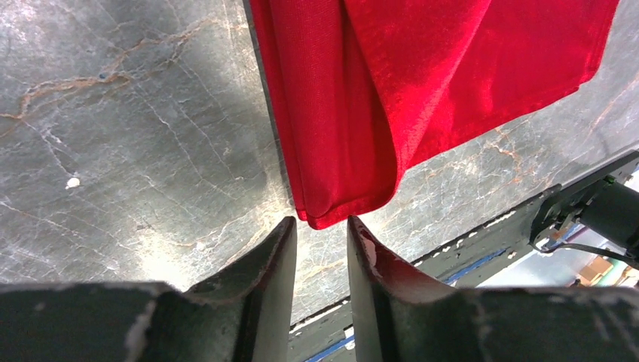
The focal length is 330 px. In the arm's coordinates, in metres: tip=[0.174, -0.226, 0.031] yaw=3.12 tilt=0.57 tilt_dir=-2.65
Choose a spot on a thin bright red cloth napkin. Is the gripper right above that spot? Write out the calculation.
Thin bright red cloth napkin: pixel (400, 75)
Spot straight below the gripper: (305, 205)
Error right in the picture: about 0.048 m
Error up in the picture: about 0.056 m
Picture right, in the arm's axes = (cos(yaw), sin(yaw)) = (cos(3.12), sin(3.12)) = (-1.000, 0.022)
Picture up, in the arm's axes = (-sin(yaw), cos(yaw)) = (-0.022, -1.000)
Move = error right * picture right + error up * picture up = 0.048 * (-1.000, 0.022) + 0.056 * (-0.022, -1.000) = (-0.049, -0.055) m
New position = tip + move = (0.174, -0.226) + (-0.049, -0.055) = (0.125, -0.281) m
Length of the move = sqrt((-0.049)^2 + (-0.055)^2) = 0.074 m
Lined up (within 0.02 m)? 0.074 >= 0.02, so no
